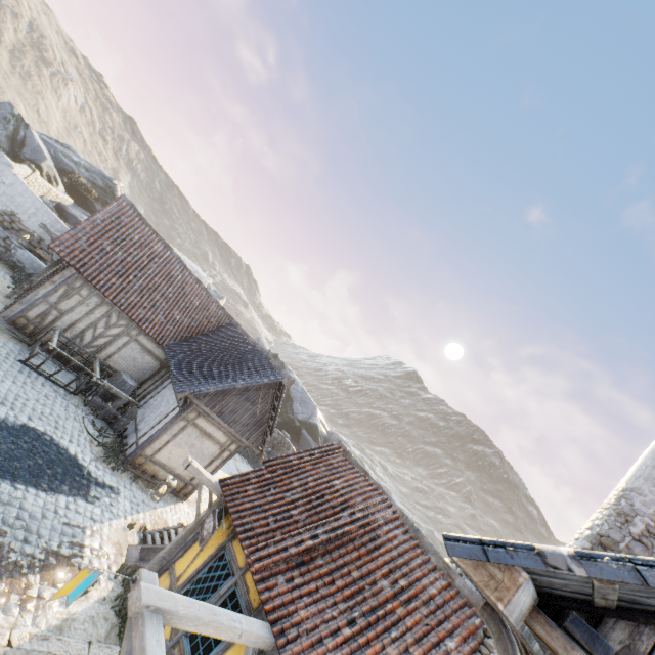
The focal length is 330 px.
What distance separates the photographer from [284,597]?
19.7 ft

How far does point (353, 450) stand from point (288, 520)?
51.5 metres

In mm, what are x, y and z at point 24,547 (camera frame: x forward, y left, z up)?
(6379, 5910, -4276)

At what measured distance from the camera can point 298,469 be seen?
912cm

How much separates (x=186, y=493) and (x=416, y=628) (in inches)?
384

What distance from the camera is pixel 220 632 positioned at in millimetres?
4621

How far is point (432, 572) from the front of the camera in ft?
22.6

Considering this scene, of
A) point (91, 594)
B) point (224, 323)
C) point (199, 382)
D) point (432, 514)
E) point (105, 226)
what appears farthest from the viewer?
point (432, 514)

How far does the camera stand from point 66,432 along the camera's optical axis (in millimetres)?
9891

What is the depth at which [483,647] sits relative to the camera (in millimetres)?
5621

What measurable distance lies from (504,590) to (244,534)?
6.54m

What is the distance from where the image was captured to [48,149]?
25562 mm

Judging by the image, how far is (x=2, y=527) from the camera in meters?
6.32

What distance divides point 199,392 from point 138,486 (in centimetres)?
366

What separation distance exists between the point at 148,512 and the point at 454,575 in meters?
9.03

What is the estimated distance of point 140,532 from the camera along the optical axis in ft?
30.7

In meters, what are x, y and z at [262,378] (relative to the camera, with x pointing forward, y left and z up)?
(12.42, 2.46, -1.92)

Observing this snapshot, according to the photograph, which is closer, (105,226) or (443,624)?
(443,624)

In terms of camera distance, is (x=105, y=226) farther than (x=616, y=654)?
Yes

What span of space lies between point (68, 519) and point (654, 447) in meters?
12.9

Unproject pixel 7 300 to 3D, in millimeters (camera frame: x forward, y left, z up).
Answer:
(12805, 12505, 1060)

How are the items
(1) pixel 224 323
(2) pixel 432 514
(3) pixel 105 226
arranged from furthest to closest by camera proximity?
(2) pixel 432 514
(1) pixel 224 323
(3) pixel 105 226

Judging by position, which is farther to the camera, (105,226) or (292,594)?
(105,226)
